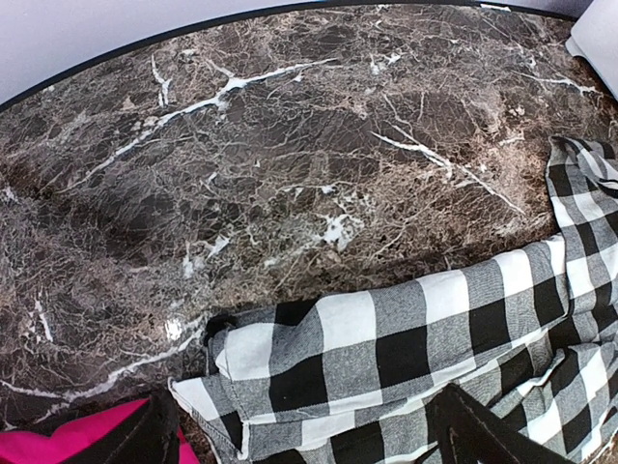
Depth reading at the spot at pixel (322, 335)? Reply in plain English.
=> About 0.205 metres from the camera.
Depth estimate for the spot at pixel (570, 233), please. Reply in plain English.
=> The spot at pixel (570, 233) sits about 0.253 metres away.
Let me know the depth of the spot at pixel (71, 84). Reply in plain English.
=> Maybe 0.269 metres.
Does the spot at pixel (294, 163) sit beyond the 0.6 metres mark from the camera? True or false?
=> False
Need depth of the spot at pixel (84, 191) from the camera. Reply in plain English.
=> It's 0.248 metres away.
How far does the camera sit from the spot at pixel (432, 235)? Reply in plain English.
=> 0.261 metres from the camera.
